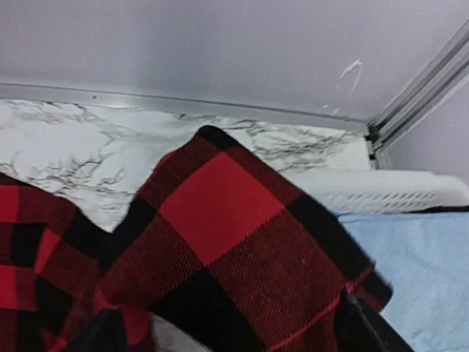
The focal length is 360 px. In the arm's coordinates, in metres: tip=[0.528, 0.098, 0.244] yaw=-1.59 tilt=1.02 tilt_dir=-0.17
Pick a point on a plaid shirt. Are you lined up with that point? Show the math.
Plaid shirt: at (43, 261)
Where the gripper would land, going straight down: (162, 338)
Gap right in the image ≈ -0.111 m
Gap up in the image ≈ 0.058 m
Image right, in the arm's axes = (cos(yaw), sin(yaw)) = (cos(-1.59), sin(-1.59)) = (-0.019, -1.000)
Image up, in the arm's axes = (-sin(yaw), cos(yaw)) = (1.000, -0.019)
Move = gap right × image right + gap up × image up = -0.111 × (-0.019, -1.000) + 0.058 × (1.000, -0.019) = (0.060, 0.110) m
Goal = tip + move = (0.528, 0.098) + (0.060, 0.110) = (0.588, 0.208) m
Length of the move = √(0.060² + 0.110²) = 0.125 m
Lined up (within 0.02 m)? 0.125 ≥ 0.02, so no
